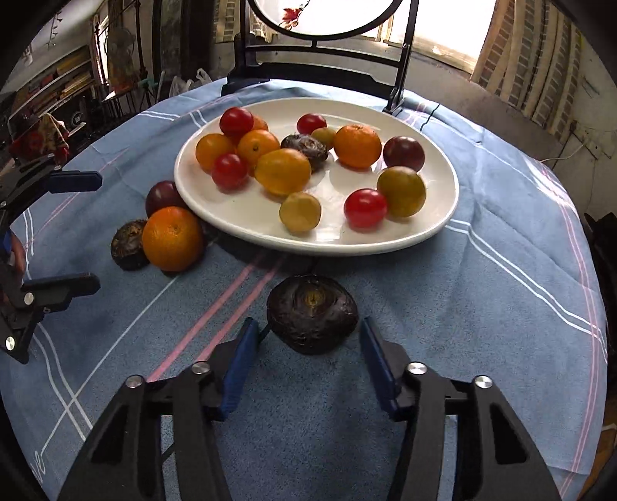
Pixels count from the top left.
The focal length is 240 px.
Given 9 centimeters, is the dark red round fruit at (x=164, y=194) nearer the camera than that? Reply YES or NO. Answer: NO
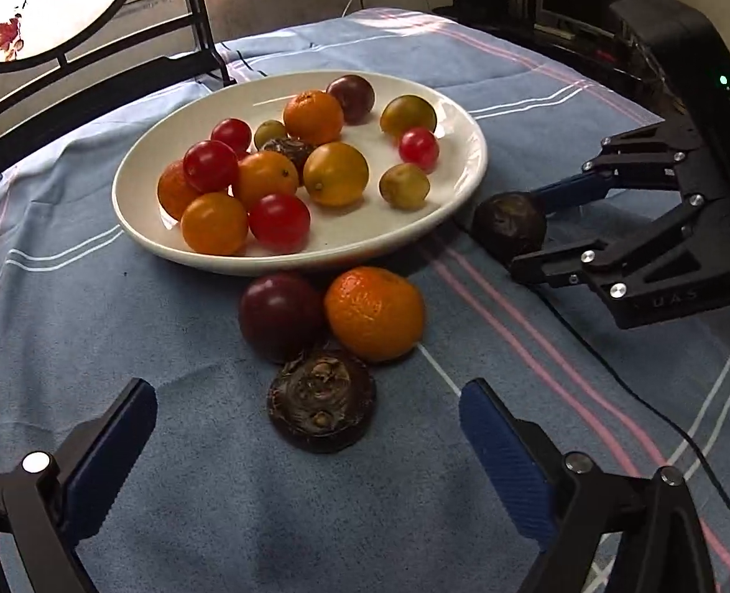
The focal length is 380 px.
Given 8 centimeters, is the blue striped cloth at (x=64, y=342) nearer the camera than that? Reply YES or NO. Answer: NO
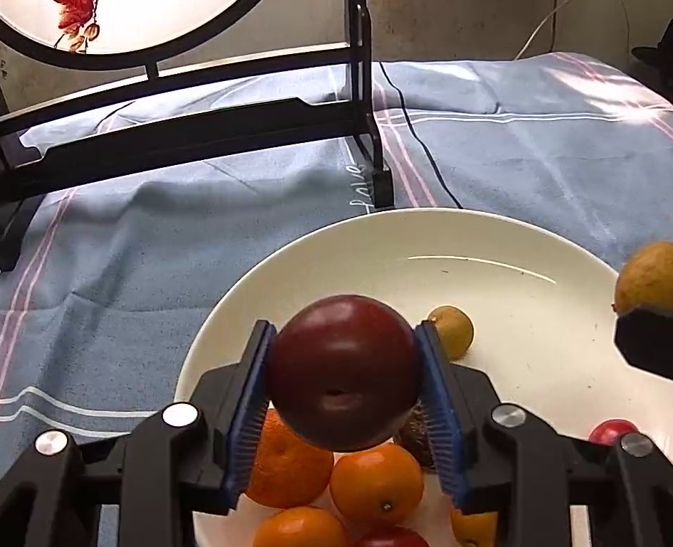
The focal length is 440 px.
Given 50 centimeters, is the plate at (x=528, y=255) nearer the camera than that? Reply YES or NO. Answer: YES
